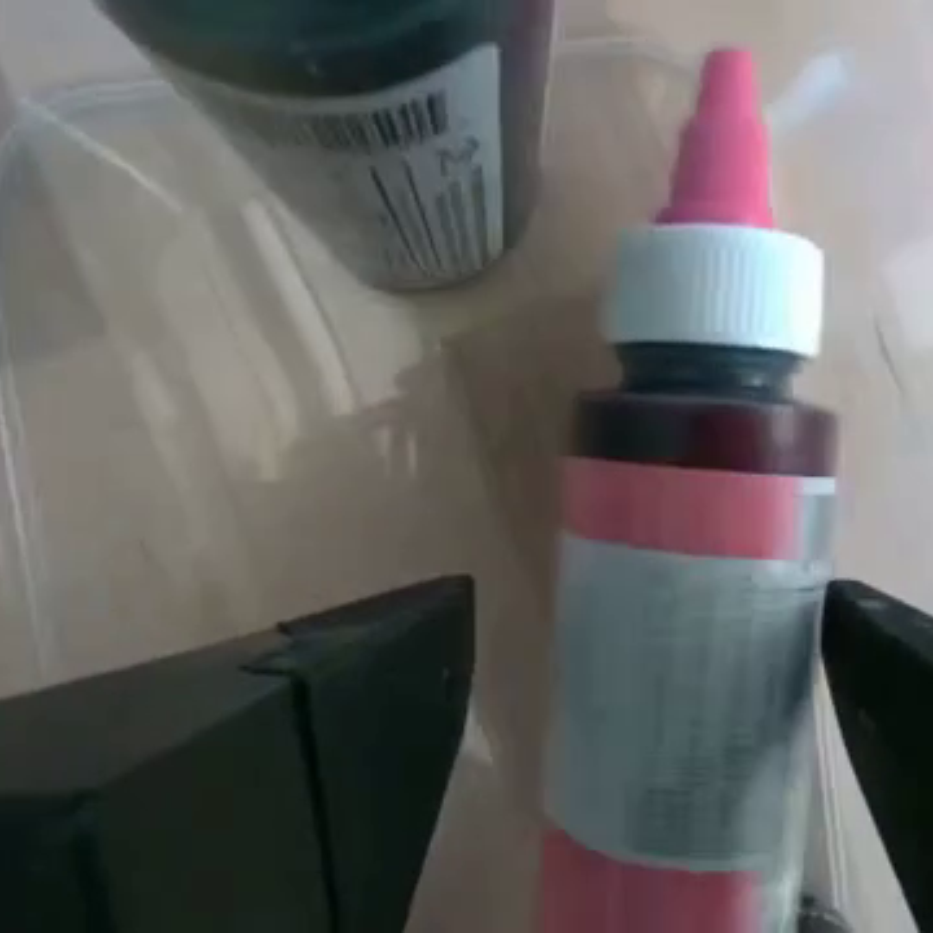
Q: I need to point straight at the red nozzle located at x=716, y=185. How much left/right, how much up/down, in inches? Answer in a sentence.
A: Move 0.2 inches to the right and 2.1 inches up.
